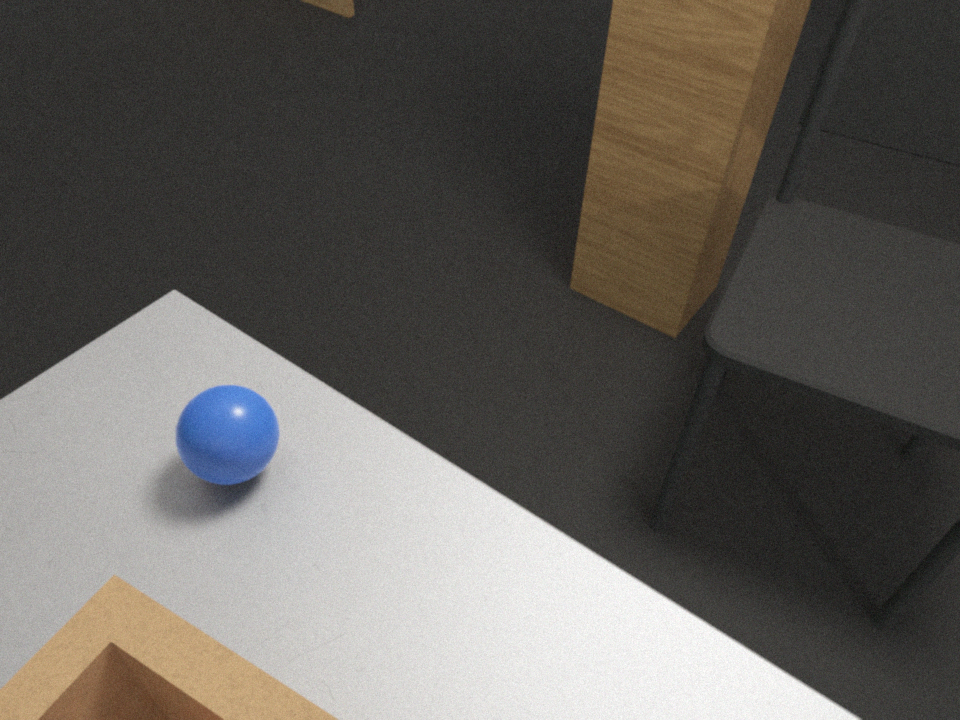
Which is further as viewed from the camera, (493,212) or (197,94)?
(197,94)

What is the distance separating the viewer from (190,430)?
11.47 inches

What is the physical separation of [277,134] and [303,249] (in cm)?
55.3

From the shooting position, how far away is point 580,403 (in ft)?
5.10

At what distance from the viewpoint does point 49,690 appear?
0.608 ft

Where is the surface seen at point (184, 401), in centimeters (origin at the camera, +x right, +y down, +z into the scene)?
(-13.3, 1.9, 34.6)

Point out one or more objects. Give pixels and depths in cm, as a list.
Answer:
- ball [227, 434]: 29.0 cm

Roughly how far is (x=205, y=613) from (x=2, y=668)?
0.220ft

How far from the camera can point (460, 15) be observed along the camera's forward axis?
2.85 m

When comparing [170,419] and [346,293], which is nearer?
[170,419]

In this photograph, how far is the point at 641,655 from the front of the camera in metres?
0.27

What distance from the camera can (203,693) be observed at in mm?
186

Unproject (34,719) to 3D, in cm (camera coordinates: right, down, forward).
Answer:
(-10.5, 8.4, 18.1)

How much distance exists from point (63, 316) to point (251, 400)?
1612 millimetres

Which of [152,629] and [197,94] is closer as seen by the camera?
[152,629]

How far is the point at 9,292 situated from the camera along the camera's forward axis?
1.73 meters

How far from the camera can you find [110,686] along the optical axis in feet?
0.66

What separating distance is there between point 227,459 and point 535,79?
2.44m
